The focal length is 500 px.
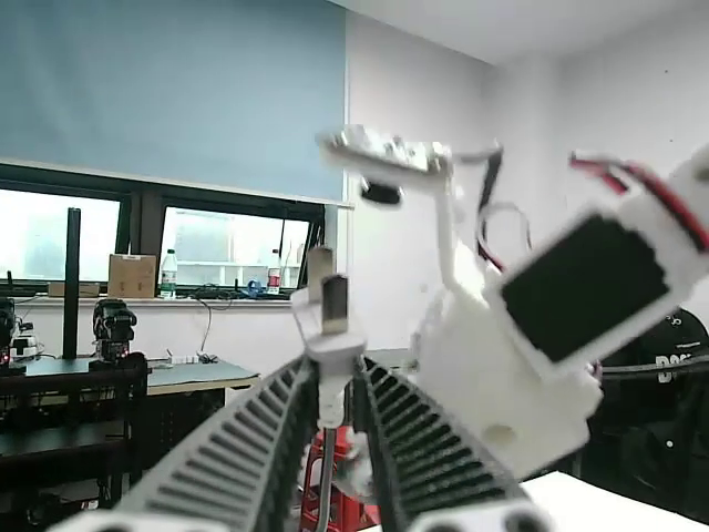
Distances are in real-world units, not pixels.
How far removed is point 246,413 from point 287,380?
0.014 m

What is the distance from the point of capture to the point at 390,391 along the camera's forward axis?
4.46 inches

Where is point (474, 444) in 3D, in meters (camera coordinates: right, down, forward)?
(0.025, 0.035, 0.097)

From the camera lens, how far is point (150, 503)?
0.082 m

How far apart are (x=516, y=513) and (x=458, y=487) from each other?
0.012 m

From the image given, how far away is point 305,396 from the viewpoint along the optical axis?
0.374ft

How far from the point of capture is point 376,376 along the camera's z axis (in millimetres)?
121

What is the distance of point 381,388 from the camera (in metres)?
0.115

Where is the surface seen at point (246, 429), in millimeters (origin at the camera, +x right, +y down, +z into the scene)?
(-19, 33, 98)

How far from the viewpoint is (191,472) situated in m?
0.088

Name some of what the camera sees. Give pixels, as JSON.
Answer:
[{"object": "plug", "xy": [325, 321]}]

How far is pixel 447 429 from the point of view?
101mm

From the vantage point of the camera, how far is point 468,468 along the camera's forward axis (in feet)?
0.300
